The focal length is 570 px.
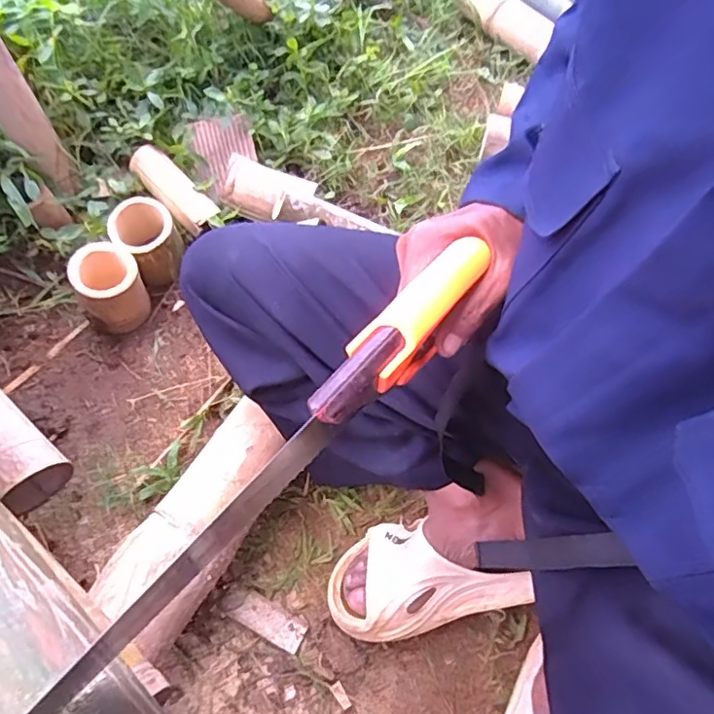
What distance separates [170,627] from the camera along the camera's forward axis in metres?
0.513

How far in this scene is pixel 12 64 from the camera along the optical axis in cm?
67.3

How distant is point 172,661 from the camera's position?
23.31 inches

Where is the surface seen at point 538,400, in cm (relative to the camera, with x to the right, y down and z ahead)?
(9.5, 2.3, 30.0)

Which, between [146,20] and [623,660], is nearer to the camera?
[623,660]

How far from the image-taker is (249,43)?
879mm

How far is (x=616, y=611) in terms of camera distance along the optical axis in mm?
385

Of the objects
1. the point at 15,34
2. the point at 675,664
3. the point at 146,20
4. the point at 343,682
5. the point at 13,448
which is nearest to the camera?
the point at 675,664

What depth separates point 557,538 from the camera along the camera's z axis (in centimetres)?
43.3

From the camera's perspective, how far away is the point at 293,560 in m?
0.653

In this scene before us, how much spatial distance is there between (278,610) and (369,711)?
13.6cm

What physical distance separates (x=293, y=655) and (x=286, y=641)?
1.5 cm

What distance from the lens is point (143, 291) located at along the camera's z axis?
2.388 feet

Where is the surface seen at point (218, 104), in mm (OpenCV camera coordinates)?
(-208, -378, 859)

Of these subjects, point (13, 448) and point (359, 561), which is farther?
point (359, 561)

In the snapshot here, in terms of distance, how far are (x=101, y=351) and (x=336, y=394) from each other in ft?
1.795

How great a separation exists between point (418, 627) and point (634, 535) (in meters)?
0.346

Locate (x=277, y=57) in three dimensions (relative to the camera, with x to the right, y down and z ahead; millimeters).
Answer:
(-124, -466, 893)

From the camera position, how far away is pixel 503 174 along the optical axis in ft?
1.242

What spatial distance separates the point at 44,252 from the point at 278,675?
2.067 feet

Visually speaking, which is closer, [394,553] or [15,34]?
[394,553]

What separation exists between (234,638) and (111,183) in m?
0.593

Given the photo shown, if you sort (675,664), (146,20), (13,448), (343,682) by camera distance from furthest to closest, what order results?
(146,20)
(343,682)
(13,448)
(675,664)
